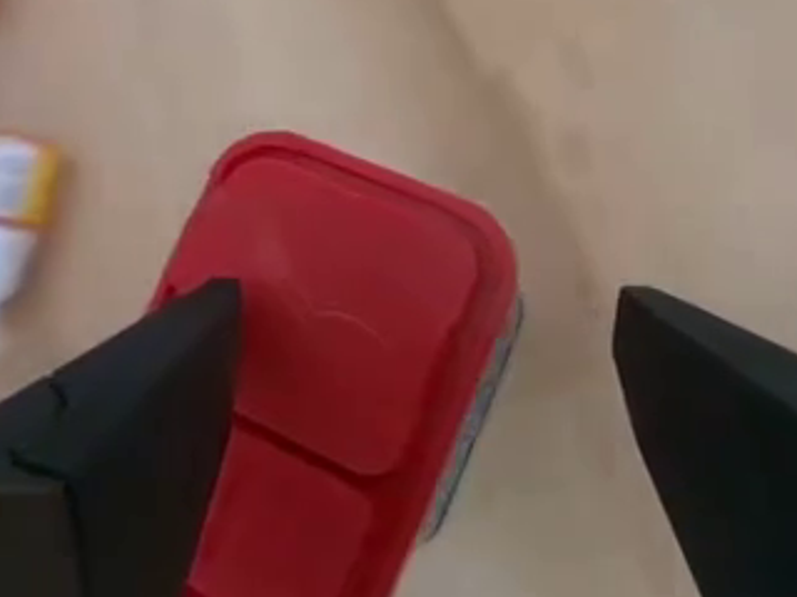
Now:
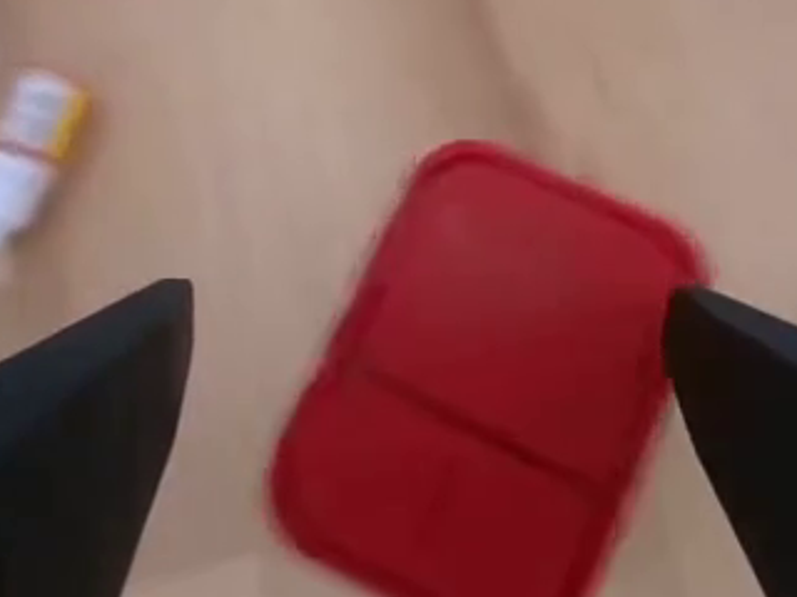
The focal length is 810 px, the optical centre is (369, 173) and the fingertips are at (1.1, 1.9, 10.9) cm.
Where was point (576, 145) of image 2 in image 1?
[559, 127]
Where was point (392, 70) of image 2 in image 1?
[357, 81]
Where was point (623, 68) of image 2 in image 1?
[600, 38]
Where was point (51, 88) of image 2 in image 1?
[17, 151]
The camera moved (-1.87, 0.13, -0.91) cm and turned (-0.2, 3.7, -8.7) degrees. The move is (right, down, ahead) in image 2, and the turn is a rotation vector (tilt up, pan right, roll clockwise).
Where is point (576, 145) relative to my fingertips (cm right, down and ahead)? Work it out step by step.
Same point in image 1: (559, 127)
Lens distortion: small
Without the rotation = (559, 127) rotated by (0.2, -3.7, 8.7) degrees = (510, 150)
Parallax in x = 510 - 576 = -66 px
Pixels from centre = 510 - 369 = 141 px
Depth = (focal length · move right - pixels from centre · move ahead) / parallax = (810 · (-1.87) - 141 · (-0.91)) / (-66) = (-1514.7 - (-128.31)) / (-66) = -1386.39 / (-66) = 21.0 cm
Right of the camera = (x - centre x) · depth / focal length = (576 - 369) · 21.0 / 810 = 5.4 cm
Down from the camera = (y - centre y) · depth / focal length = (145 - 173) · 21.0 / 810 = -0.7 cm
Offset = (right, down, depth) - fingertips = (5.4, -0.7, 21.0) - (1.1, 1.9, 10.9) = (4.3, -2.6, 10.1) cm
Between the fingers? no
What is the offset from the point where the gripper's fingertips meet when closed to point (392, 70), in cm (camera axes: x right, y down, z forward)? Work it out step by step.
Same point in image 1: (357, 81)
Lens distortion: small
Without the rotation = (357, 81) rotated by (0.2, -3.7, 8.7) degrees = (319, 73)
Parallax in x = 319 - 392 = -73 px
Pixels from centre = 319 - 369 = -50 px
Depth = (focal length · move right - pixels from centre · move ahead) / parallax = (810 · (-1.87) - (-50) · (-0.91)) / (-73) = (-1514.7 - 45.5) / (-73) = -1560.2 / (-73) = 21.4 cm
Right of the camera = (x - centre x) · depth / focal length = (392 - 369) · 21.4 / 810 = 0.6 cm
Down from the camera = (y - centre y) · depth / focal length = (70 - 173) · 21.4 / 810 = -2.7 cm
Offset = (right, down, depth) - fingertips = (0.6, -2.7, 21.4) - (1.1, 1.9, 10.9) = (-0.5, -4.6, 10.5) cm
Between the fingers? no
